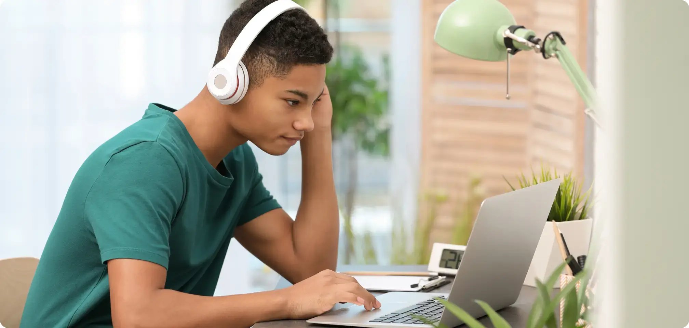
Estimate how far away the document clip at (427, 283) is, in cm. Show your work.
Edges: (410, 286), (449, 281)
Physical size across the line of sight ≈ 6.9 cm
Size in pixels = √((449 − 410)² + (286 − 281)²) = 39 px
Focal length ≈ 1700 px
Depth = focal length × physical size / size in pixels = 1700 × 6.9 / 39 = 300.8 cm
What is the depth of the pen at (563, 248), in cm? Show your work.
Edges: (555, 221), (572, 275)
Physical size across the line of sight ≈ 9.1 cm
Size in pixels = √((572 − 555)² + (275 − 221)²) = 57 px
Depth = focal length × physical size / size in pixels = 1700 × 9.1 / 57 = 271.4 cm
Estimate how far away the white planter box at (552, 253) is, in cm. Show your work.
Edges: (523, 284), (592, 219)
Physical size across the line of sight ≈ 16.3 cm
Size in pixels = √((592 − 523)² + (284 − 219)²) = 95 px
Depth = focal length × physical size / size in pixels = 1700 × 16.3 / 95 = 291.7 cm
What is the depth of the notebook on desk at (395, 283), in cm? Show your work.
Edges: (357, 281), (448, 282)
Physical size across the line of sight ≈ 15.9 cm
Size in pixels = √((448 − 357)² + (282 − 281)²) = 91 px
Depth = focal length × physical size / size in pixels = 1700 × 15.9 / 91 = 297.0 cm
